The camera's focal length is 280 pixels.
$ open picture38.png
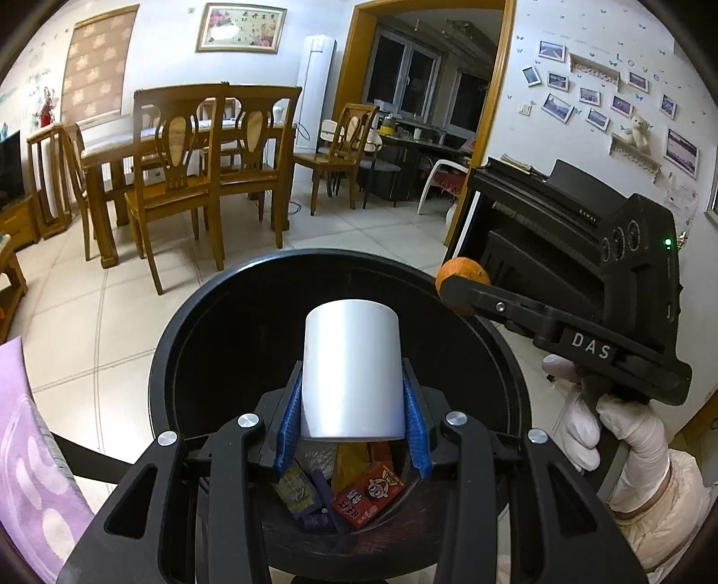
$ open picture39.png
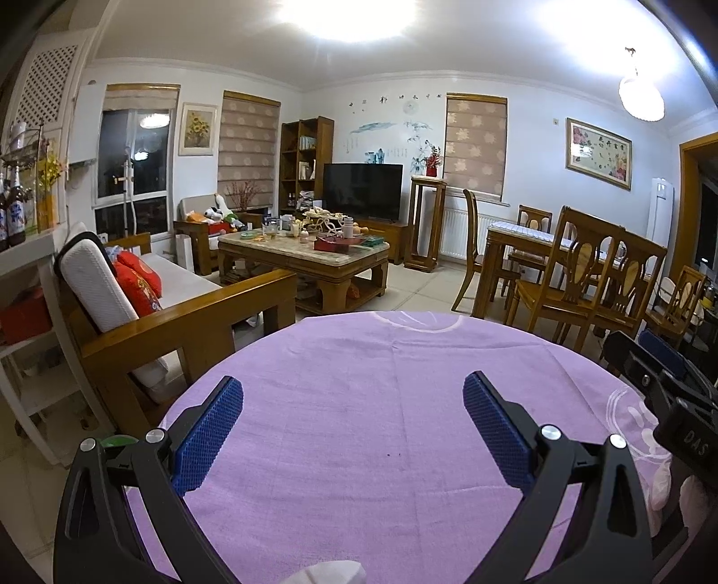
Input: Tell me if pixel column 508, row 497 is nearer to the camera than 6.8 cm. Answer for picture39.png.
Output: No.
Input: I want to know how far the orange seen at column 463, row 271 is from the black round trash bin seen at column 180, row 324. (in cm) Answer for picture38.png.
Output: roughly 19.3 cm
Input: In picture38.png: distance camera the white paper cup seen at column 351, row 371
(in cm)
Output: About 9.4 cm from the camera.
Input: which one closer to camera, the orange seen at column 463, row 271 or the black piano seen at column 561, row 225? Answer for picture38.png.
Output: The orange is closer.
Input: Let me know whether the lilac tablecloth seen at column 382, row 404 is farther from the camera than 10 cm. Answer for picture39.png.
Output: Yes.
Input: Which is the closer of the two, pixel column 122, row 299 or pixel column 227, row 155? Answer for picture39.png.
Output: Pixel column 122, row 299, I think.
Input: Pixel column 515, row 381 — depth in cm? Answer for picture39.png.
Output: 28.8 cm from the camera.
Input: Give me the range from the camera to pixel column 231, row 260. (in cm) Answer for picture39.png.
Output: About 236.5 cm.
